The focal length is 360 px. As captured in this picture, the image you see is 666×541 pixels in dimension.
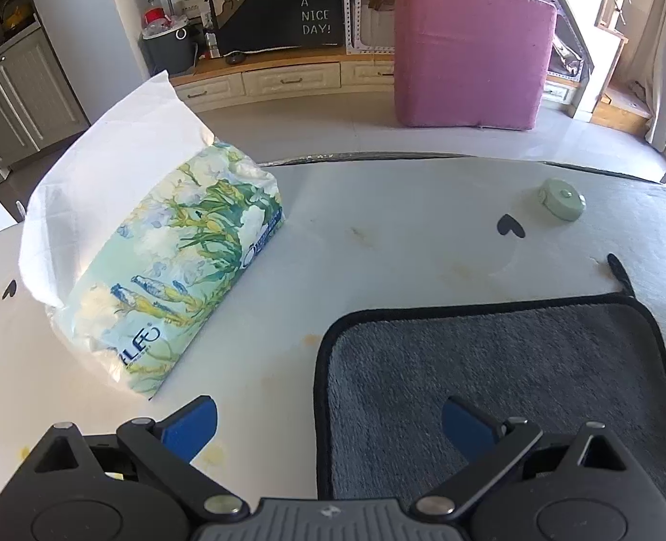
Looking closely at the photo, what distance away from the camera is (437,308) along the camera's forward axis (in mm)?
238

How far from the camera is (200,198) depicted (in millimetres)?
212

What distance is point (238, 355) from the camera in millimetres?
230

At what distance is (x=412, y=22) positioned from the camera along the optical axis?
1.170 metres

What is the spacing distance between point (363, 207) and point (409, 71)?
135.9cm

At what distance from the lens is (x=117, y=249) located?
0.589 feet

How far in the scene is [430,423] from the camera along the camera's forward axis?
0.192 metres

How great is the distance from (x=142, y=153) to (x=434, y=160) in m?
0.259

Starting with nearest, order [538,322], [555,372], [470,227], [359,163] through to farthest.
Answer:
[555,372], [538,322], [470,227], [359,163]

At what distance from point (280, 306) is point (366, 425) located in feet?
0.338

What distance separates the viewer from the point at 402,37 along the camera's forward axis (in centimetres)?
125.4

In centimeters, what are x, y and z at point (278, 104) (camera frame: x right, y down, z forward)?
(-27.2, -85.2, 167.7)

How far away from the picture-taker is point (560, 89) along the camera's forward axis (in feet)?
5.335

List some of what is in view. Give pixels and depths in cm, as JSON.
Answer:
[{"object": "floral tissue pack", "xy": [176, 273], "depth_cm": 19.7}, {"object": "white table", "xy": [379, 235], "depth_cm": 28.2}]

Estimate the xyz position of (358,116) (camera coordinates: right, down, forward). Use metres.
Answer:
(0.120, -0.732, 1.593)

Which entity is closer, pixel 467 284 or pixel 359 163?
pixel 467 284

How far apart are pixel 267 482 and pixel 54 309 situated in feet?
0.546

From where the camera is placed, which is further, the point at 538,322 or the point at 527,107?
the point at 527,107
